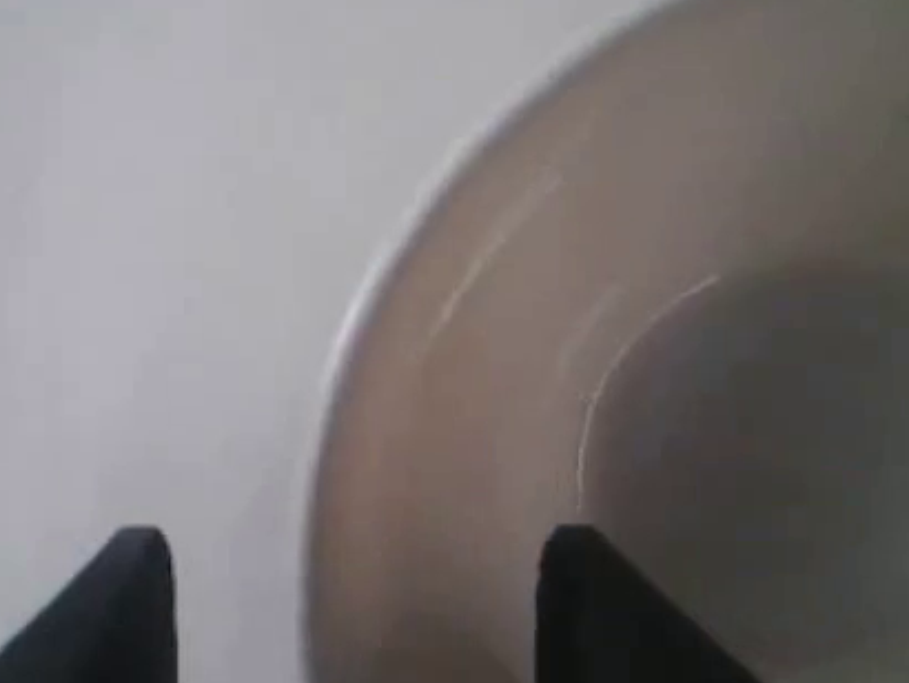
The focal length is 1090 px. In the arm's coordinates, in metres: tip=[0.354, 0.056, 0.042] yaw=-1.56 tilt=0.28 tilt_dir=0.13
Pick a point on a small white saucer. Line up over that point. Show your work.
Small white saucer: pixel (701, 384)
Going straight down, the gripper lands at: (361, 528)
Gap right in the picture ≈ 0.045 m
Gap up in the picture ≈ 0.021 m
Picture right, in the arm's axes = (cos(yaw), sin(yaw)) = (cos(-1.56), sin(-1.56)) = (0.011, -1.000)
Picture up, in the arm's axes = (-sin(yaw), cos(yaw)) = (1.000, 0.011)
Move = gap right × picture right + gap up × picture up = 0.045 × (0.011, -1.000) + 0.021 × (1.000, 0.011) = (0.021, -0.045) m
Goal = tip + move = (0.354, 0.056) + (0.021, -0.045) = (0.375, 0.011) m
Length of the move = √(0.021² + (-0.045)²) = 0.050 m
Already lined up (within 0.02 m)? 0.050 ≥ 0.02, so no
